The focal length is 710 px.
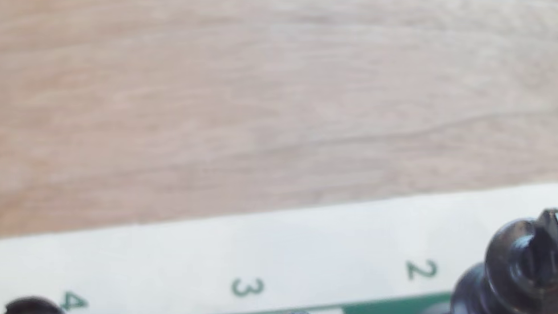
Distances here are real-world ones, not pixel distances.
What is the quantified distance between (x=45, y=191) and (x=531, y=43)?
13.6cm

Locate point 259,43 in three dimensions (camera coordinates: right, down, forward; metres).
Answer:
(-0.005, -0.030, 0.184)

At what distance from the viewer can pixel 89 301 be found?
14.4 centimetres

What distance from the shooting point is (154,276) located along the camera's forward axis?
0.482ft

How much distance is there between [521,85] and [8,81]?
0.138 metres

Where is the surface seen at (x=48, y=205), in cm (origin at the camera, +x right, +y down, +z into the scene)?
(-5.4, 1.1, 15.7)

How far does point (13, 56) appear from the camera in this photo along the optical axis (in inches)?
7.20

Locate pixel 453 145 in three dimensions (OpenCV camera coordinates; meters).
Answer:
(0.042, -0.003, 0.167)

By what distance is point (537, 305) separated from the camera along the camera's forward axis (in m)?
0.091

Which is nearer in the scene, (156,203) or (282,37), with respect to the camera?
(156,203)

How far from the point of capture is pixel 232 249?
0.151 meters

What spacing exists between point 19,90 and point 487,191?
122 mm

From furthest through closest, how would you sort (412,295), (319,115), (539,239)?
(319,115) → (412,295) → (539,239)

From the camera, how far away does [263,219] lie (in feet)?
0.509

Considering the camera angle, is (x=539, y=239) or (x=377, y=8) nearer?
(x=539, y=239)

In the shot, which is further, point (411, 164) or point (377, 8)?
point (377, 8)

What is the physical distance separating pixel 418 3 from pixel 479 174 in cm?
5.8

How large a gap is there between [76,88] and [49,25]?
0.089ft

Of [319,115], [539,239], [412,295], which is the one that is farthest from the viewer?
[319,115]

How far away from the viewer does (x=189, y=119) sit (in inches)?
6.70

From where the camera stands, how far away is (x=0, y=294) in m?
0.144

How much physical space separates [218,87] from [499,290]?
0.334ft

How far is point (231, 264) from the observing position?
149mm
